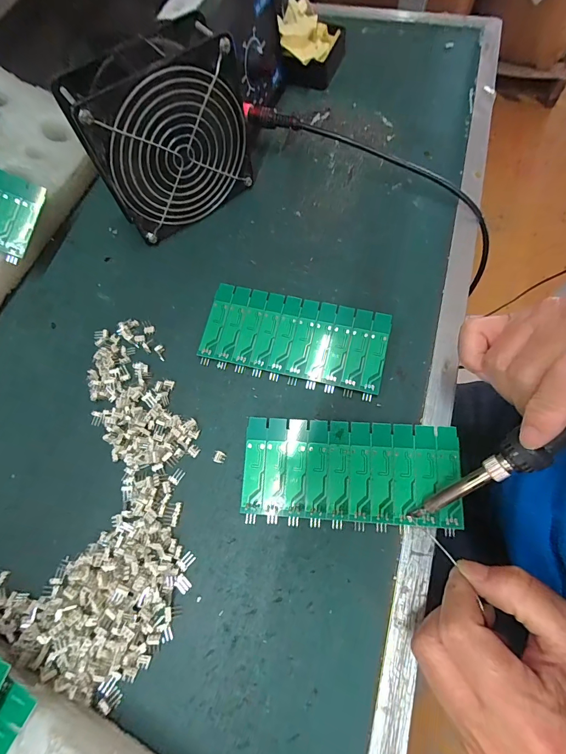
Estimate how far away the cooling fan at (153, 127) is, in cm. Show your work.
Edges: (124, 42), (213, 212)
True size ≈ 15.3 cm
Size in the image = √((213 − 124)² + (212 − 42)²) = 192 px
Focal length ≈ 360 px
Depth = focal length × true size ÷ size in the image = 360 × 15.3 ÷ 192 = 28.7 cm
